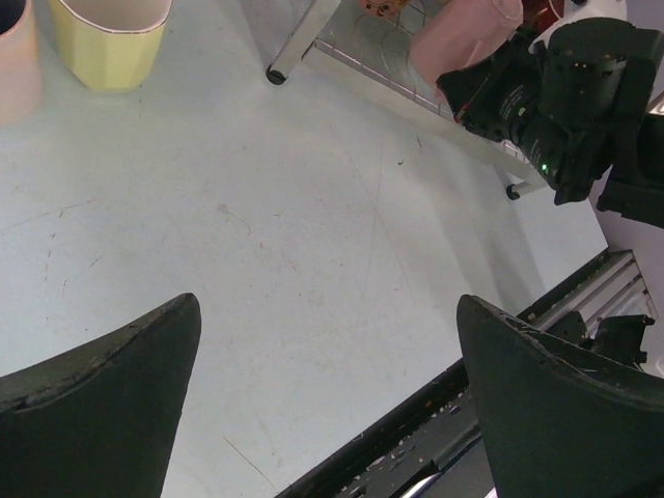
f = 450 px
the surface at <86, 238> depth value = 37.3 centimeters.
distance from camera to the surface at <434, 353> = 53.2 centimeters.
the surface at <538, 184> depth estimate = 60.9 centimeters.
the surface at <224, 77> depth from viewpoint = 46.4 centimeters.
